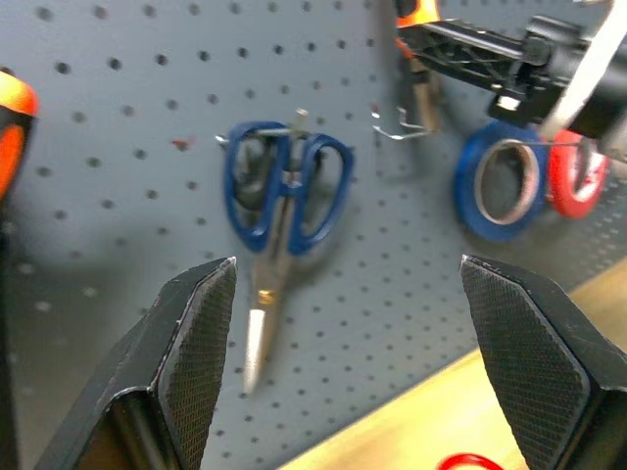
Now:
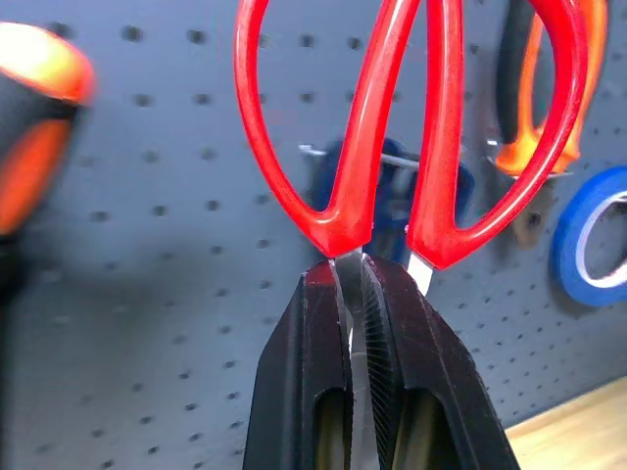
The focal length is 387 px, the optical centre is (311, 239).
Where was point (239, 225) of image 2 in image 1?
[177, 208]
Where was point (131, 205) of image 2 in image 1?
[84, 202]
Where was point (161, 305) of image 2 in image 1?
[122, 283]
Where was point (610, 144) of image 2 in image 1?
[484, 103]
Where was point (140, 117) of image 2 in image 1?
[80, 132]
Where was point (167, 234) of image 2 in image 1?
[117, 223]
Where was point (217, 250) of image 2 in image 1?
[163, 231]
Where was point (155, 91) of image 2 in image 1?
[88, 109]
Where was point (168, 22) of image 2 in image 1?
[90, 55]
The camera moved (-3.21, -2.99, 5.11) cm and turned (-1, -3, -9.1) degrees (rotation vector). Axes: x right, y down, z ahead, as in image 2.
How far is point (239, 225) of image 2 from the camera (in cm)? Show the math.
In image 1: (177, 208)
Lens distortion: small
With the camera's turn undone = (177, 208) rotated by (1, 3, 9.1) degrees = (206, 183)
Parallax in y = 183 − 225 = -42 px
Pixels from centre = 183 − 239 = -56 px
Depth = (focal length × move down − pixels from centre × move ahead) / parallax = (387 × (-2.99) − (-56) × 5.11) / (-42) = (-1157.13 − (-286.16)) / (-42) = -870.97 / (-42) = 20.7 cm
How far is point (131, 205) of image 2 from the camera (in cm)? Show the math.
In image 1: (84, 202)
Lens distortion: small
With the camera's turn undone = (84, 202) rotated by (1, 3, 9.1) degrees = (119, 163)
Parallax in y = 163 − 205 = -42 px
Pixels from centre = 163 − 239 = -76 px
Depth = (focal length × move down − pixels from centre × move ahead) / parallax = (387 × (-2.99) − (-76) × 5.11) / (-42) = (-1157.13 − (-388.36)) / (-42) = -768.77 / (-42) = 18.3 cm
